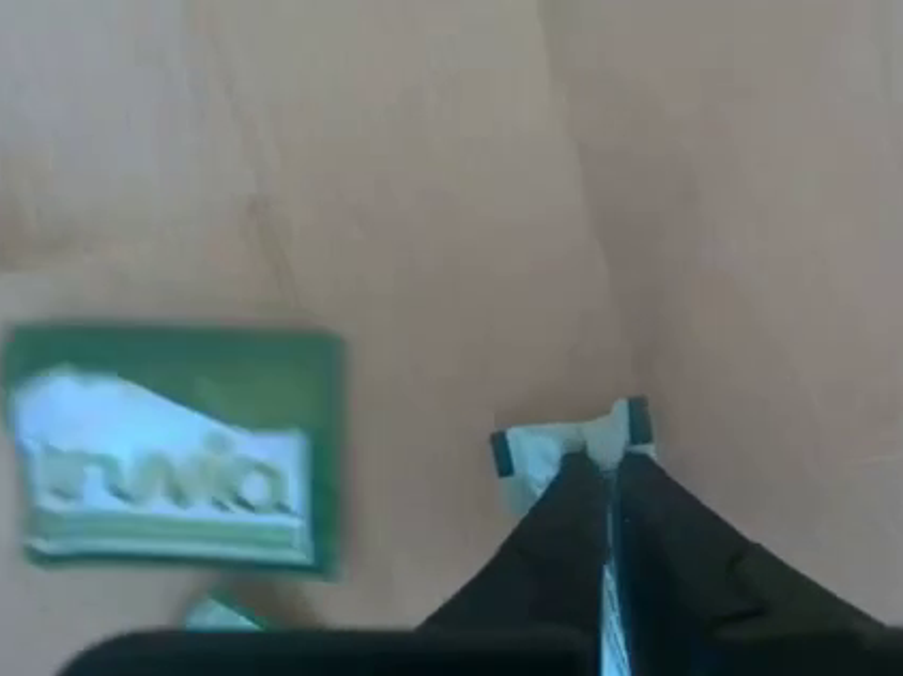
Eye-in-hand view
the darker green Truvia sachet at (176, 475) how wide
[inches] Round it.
Around 2 in.
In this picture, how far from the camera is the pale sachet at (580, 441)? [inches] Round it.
Around 4 in.
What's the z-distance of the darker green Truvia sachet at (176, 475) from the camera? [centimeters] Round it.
Around 11 cm.
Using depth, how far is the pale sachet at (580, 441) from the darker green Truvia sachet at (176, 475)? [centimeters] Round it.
Around 7 cm.
